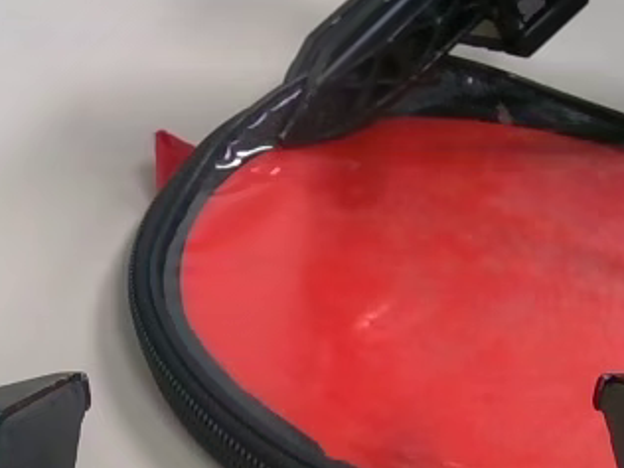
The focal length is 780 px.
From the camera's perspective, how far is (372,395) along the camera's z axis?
16.7 cm

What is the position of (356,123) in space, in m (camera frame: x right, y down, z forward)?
(0.013, -0.032, 0.239)

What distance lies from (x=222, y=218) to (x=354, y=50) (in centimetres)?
6.0

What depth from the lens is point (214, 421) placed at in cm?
15.7

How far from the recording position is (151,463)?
0.532 feet

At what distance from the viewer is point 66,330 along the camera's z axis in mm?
194

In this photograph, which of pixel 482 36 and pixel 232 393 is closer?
pixel 232 393

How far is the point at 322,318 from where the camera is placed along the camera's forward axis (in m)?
0.185

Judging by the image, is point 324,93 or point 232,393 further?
point 324,93

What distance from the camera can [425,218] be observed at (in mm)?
216

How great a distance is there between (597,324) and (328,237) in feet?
0.232

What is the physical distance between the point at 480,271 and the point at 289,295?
2.00 inches

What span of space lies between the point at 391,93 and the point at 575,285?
0.258 feet

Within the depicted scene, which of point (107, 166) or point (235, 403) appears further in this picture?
point (107, 166)

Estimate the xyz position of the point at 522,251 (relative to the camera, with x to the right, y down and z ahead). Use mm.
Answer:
(56, 5, 210)

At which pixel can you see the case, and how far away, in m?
[480,301], 0.194 m

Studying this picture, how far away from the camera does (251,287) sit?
0.192 m

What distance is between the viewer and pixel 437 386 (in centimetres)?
17.1
